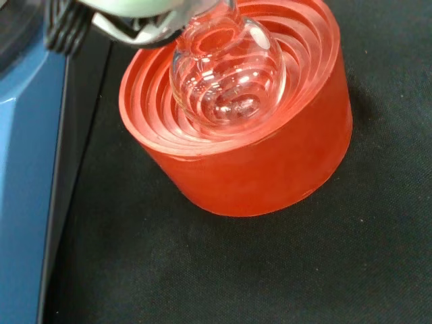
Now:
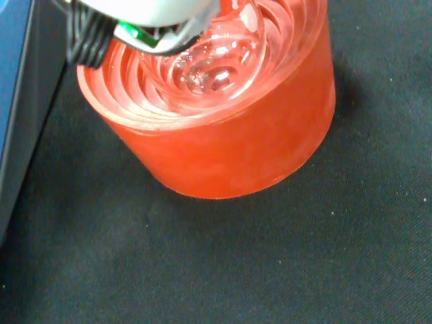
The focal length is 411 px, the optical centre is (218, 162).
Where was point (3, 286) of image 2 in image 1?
[57, 312]
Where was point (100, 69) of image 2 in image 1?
[138, 103]
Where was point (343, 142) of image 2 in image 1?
[364, 155]
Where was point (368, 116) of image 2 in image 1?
[384, 130]
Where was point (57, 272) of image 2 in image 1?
[106, 295]
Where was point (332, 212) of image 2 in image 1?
[361, 220]
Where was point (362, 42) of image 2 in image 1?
[371, 64]
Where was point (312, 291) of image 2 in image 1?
[350, 293]
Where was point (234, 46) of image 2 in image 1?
[255, 75]
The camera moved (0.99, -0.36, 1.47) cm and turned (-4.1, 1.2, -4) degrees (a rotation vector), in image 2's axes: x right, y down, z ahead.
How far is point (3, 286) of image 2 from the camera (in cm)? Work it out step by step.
Same point in image 1: (57, 312)
Lens distortion: small
With the camera's turn undone = (57, 312) rotated by (4.1, -1.2, 4) degrees = (42, 269)
Shift in x = 42 − 3 = 39 px
Pixels from centre = 42 − 218 = -176 px
Depth = (focal length × move right − pixels from centre × move ahead) ÷ shift = (411 × 0.99 − (-176) × 1.47) ÷ 39 = (406.89 − (-258.72)) ÷ 39 = 665.61 ÷ 39 = 17.1 cm
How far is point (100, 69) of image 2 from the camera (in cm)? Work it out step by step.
Same point in image 1: (138, 103)
Lens distortion: small
With the camera's turn undone = (138, 103) rotated by (4.1, -1.2, 4) degrees = (133, 66)
Shift in x = 133 − 100 = 33 px
Pixels from centre = 133 − 218 = -85 px
Depth = (focal length × move right − pixels from centre × move ahead) ÷ shift = (411 × 0.99 − (-85) × 1.47) ÷ 33 = (406.89 − (-124.95)) ÷ 33 = 531.84 ÷ 33 = 16.1 cm
